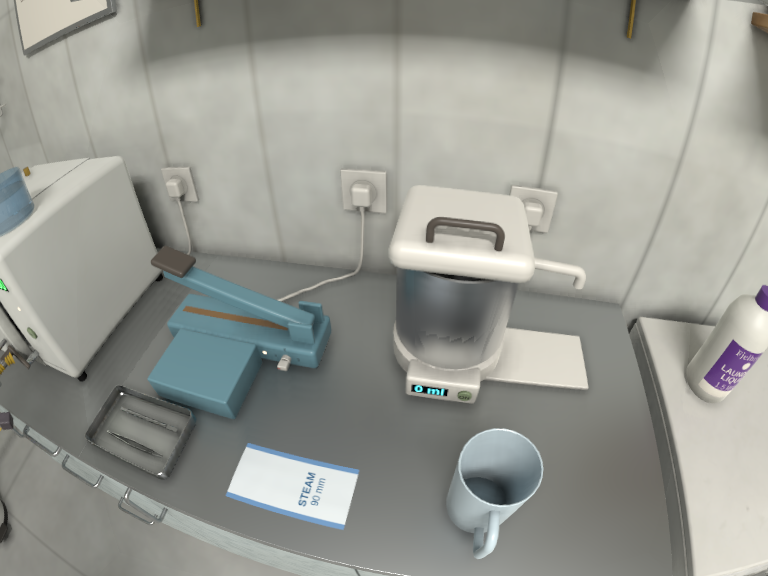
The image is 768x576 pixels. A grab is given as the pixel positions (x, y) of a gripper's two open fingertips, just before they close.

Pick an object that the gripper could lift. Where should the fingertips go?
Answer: [[166, 449], [191, 461]]

